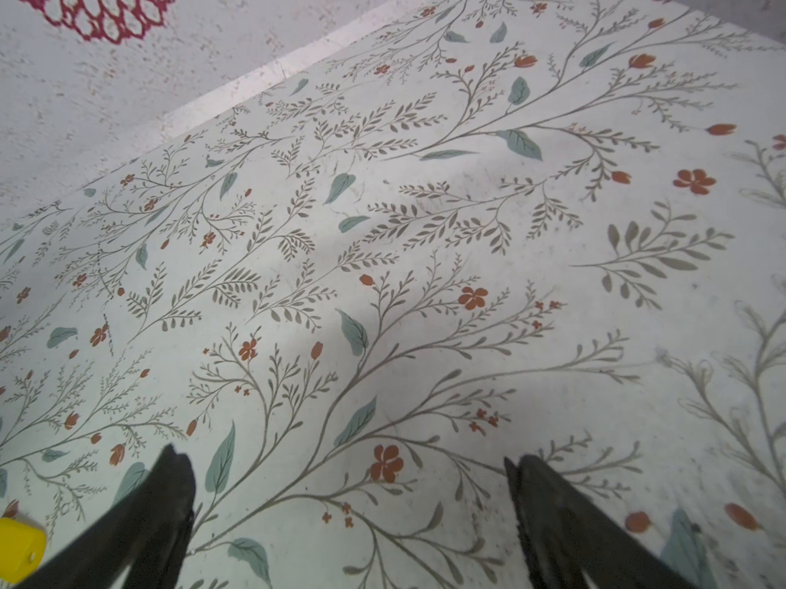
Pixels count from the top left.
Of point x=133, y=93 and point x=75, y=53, point x=75, y=53 is higher.
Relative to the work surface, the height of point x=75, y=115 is 0.047 m.
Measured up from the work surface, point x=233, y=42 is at 0.035 m.
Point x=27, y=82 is 0.089 m above the work surface.
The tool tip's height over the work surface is 0.065 m.
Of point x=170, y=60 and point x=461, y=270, point x=461, y=270 is lower.
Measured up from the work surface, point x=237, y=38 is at 0.036 m.
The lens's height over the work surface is 0.167 m.
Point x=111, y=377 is 0.000 m above the work surface.
